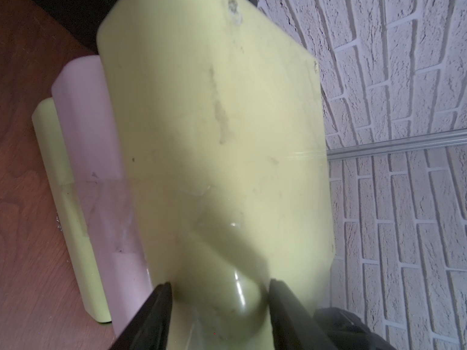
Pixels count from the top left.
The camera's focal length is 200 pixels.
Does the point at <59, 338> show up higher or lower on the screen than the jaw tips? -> In the picture, the point at <59, 338> appears lower than the jaw tips.
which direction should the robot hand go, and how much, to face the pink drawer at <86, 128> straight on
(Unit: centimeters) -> Move 8.3 centimetres left and 5.4 centimetres up to align with the pink drawer at <86, 128>.
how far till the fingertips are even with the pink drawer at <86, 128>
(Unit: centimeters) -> Estimated 6.0 centimetres.
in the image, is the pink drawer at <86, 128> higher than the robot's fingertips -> Yes.
